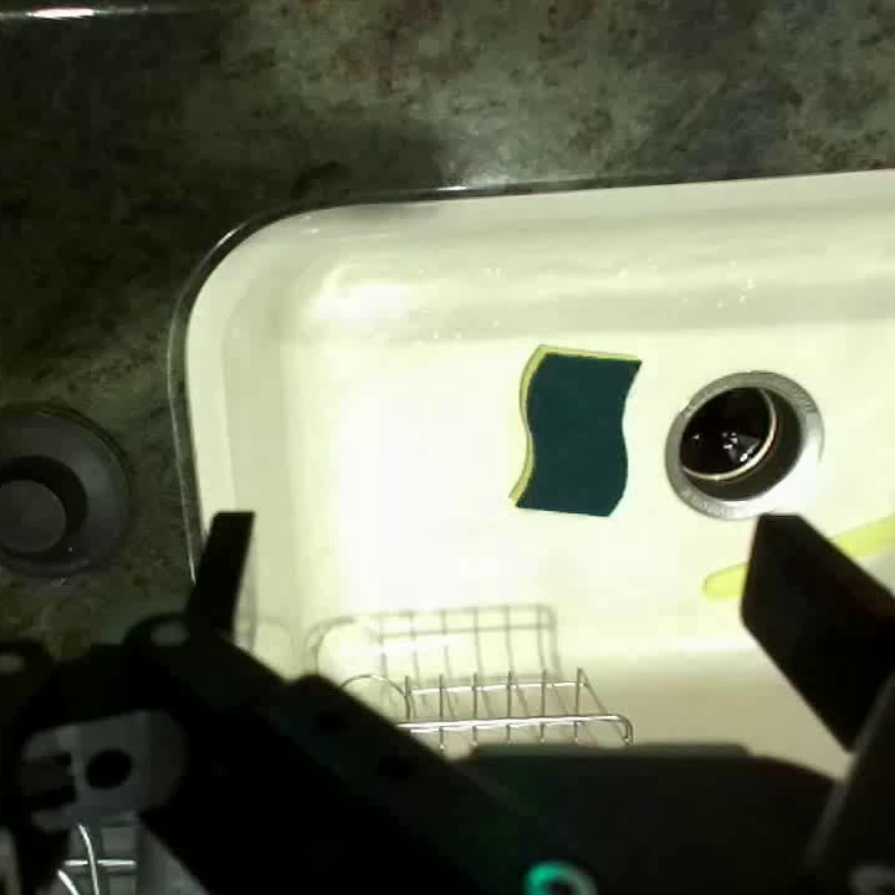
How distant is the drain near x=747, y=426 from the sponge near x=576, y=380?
Looks like 0.139 m.
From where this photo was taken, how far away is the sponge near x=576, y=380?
Around 0.632 m.
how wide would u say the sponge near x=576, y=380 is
It's about 0.070 m across.
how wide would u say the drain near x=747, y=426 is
About 0.105 m.
